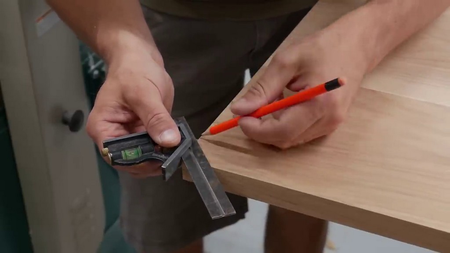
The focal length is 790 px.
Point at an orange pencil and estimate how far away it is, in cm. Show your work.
Position in the image: (279, 105)
Opposite edges: (202, 135), (341, 81)
Span in the image = √((341 - 202)² + (135 - 81)²) = 149 px
Physical span ≈ 15.6 cm
Distance from the camera = focal length × physical span / span in the image = 790 × 15.6 / 149 = 82.7 cm
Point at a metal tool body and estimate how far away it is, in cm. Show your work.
Position in the image: (172, 162)
Opposite edges: (110, 139), (235, 211)
Span in the image = √((235 - 110)² + (211 - 139)²) = 144 px
Physical span ≈ 14.9 cm
Distance from the camera = focal length × physical span / span in the image = 790 × 14.9 / 144 = 81.7 cm
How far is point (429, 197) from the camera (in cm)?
77.0
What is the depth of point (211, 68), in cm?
118.2
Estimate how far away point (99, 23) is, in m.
1.010
